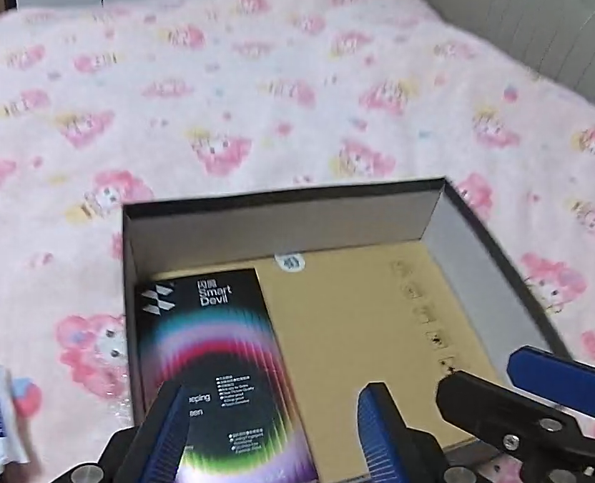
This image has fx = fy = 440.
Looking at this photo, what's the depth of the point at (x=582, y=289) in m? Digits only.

0.408

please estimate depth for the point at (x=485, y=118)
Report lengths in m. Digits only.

0.624

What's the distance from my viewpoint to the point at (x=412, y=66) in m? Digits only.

0.707

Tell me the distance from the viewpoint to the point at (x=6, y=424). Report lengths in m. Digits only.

0.243

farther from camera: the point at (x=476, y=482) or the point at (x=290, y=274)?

point at (x=290, y=274)

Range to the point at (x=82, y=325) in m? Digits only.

0.339

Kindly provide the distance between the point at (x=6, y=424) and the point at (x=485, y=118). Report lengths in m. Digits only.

0.708

